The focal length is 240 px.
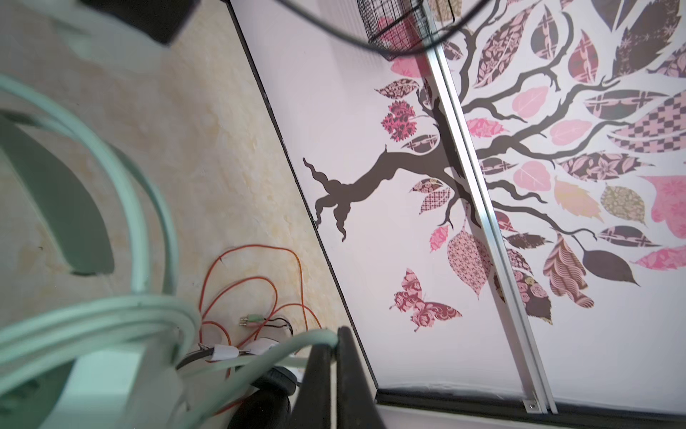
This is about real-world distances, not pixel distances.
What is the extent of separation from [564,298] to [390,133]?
0.506 m

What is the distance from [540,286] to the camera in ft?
1.740

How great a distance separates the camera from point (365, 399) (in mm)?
61

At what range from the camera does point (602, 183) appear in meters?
0.442

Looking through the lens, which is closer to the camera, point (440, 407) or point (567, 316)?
point (567, 316)

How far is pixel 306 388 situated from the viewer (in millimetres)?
65

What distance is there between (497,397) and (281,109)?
0.938m

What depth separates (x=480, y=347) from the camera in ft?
2.076

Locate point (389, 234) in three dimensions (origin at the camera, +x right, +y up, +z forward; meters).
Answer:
(0.155, -0.080, 0.658)

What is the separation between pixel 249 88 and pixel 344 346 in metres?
0.655

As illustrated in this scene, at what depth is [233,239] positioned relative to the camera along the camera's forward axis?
1.496 feet

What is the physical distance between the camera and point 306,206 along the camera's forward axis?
0.706 meters

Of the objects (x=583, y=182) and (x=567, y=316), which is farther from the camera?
(x=567, y=316)

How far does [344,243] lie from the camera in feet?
2.355

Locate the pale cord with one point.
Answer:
(289, 345)

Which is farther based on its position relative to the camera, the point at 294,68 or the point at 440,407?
the point at 440,407

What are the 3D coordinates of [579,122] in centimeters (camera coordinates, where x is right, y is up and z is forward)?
(44.7, 13.5, 43.4)

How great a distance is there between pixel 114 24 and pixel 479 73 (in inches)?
22.42
